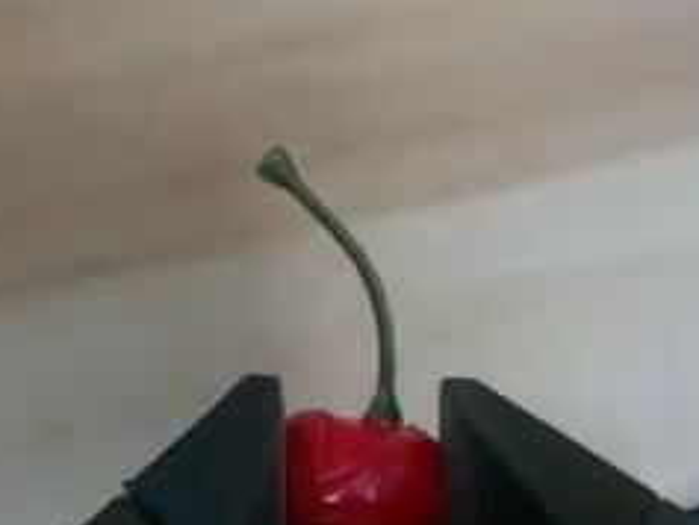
> Of the red cherry and the surface at [390, 19], is the latter farther from the camera?
yes
> Find the stem and give the pixel.
[378, 320]
> Does the surface at [544, 364] or the surface at [364, 464] sit farther from the camera?
surface at [544, 364]
